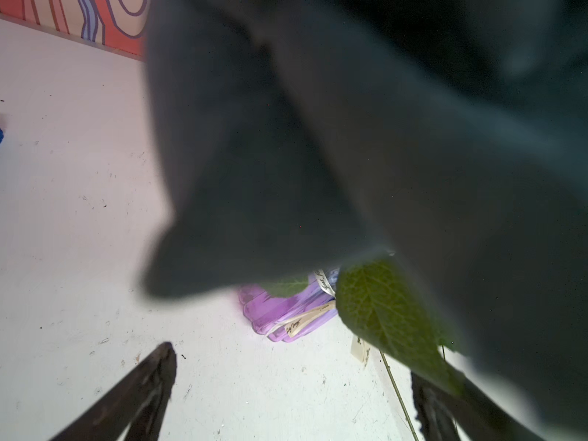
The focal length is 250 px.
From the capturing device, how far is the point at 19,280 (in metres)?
0.229

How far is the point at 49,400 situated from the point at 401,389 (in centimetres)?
39.5

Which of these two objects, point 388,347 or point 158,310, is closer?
point 388,347

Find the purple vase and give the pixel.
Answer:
(287, 312)

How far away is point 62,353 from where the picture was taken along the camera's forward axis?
222mm

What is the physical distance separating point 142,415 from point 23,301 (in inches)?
9.82

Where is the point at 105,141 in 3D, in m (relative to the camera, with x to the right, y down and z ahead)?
(-0.249, -0.098, 0.319)

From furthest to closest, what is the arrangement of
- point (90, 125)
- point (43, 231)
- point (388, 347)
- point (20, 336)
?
point (90, 125) > point (43, 231) > point (20, 336) > point (388, 347)

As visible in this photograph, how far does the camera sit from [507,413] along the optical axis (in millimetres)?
63

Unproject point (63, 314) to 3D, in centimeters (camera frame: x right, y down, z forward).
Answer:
(-22.2, 8.5, 23.3)

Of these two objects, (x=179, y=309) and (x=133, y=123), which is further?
(x=133, y=123)

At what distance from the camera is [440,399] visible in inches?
3.04

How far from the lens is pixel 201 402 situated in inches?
9.90

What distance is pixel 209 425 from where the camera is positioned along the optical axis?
0.247m

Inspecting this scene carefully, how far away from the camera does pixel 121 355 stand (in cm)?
23.9

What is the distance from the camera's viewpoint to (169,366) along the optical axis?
0.300 feet

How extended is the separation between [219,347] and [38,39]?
469 mm

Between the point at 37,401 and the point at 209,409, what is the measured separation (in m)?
0.144
